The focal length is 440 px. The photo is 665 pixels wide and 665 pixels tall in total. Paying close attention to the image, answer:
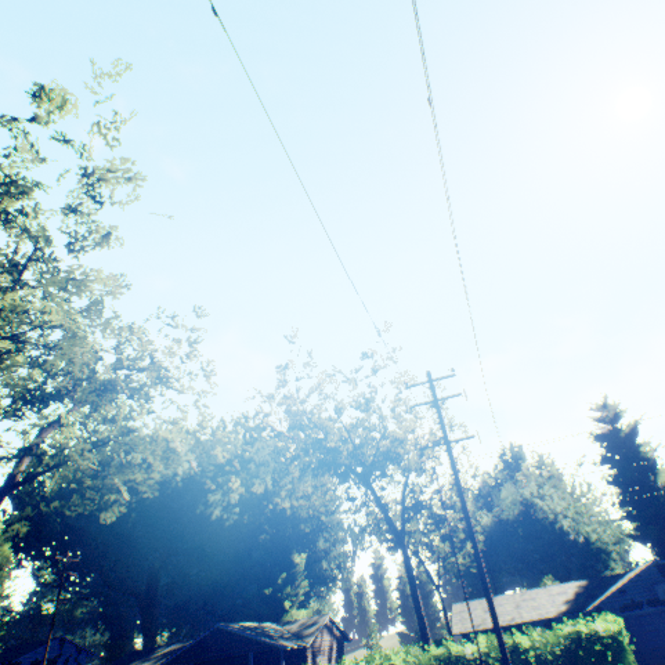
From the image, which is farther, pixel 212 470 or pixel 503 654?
pixel 212 470

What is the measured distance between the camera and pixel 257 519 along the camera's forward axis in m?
60.0

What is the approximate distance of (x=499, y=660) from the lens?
23.3 metres

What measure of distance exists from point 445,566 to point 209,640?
102 ft

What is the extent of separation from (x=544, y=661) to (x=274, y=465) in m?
46.3

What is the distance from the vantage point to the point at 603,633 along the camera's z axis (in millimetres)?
22135

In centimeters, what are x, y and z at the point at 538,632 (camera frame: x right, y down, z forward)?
(1115, 1616, 2340)

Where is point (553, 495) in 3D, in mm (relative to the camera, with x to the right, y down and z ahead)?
(31722, 23345, 61608)

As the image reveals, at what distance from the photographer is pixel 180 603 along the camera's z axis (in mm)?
57540

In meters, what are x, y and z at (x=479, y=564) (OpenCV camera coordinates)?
(4.61, 7.25, 13.64)

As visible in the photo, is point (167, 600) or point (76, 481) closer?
point (76, 481)

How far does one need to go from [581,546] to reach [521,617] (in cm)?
3000

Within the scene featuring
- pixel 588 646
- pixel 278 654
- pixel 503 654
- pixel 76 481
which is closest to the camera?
pixel 503 654

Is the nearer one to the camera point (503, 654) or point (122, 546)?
point (503, 654)

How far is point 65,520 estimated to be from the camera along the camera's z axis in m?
62.4

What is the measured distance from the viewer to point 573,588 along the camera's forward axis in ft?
125

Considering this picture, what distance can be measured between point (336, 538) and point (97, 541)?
3352cm

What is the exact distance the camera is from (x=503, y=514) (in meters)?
65.7

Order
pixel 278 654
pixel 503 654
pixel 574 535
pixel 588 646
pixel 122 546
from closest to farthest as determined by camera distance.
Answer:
pixel 503 654, pixel 588 646, pixel 278 654, pixel 122 546, pixel 574 535

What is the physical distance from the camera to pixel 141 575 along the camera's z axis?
5516 centimetres

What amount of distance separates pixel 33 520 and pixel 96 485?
5573 centimetres

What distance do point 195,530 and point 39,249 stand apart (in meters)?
51.5

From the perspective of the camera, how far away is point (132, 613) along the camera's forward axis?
2776 inches
